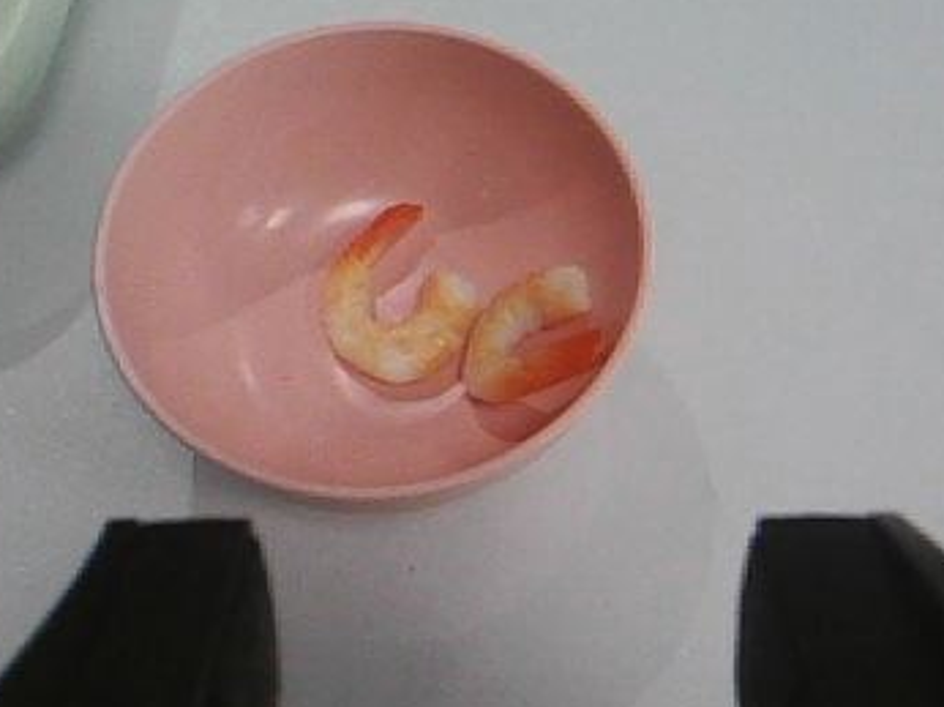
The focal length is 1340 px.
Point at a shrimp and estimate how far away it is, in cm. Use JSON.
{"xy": [503, 369], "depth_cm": 35.6}
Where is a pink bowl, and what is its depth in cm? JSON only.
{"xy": [334, 124], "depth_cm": 37.3}
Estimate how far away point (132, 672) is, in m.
0.091
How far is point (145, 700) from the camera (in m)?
0.089
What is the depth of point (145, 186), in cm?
34.2
